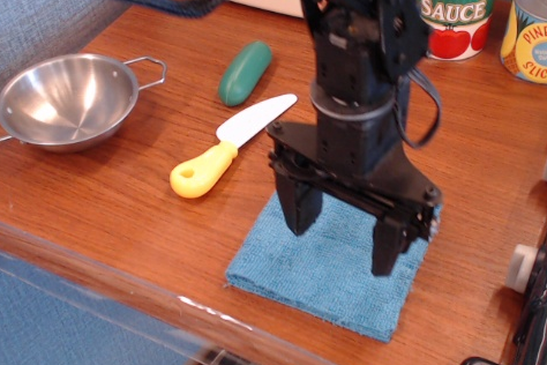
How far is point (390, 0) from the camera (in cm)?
27.3
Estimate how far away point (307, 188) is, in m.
0.392
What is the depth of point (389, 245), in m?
0.359
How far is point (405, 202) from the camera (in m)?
0.350
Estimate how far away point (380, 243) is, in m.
0.362
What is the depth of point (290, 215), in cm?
39.8
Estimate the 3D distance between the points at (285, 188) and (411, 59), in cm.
10.8
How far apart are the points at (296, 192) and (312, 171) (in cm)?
1.5
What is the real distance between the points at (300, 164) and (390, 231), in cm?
6.4
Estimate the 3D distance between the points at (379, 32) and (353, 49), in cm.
1.3
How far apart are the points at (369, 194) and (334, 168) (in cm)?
2.6
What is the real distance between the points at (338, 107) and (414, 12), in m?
0.054
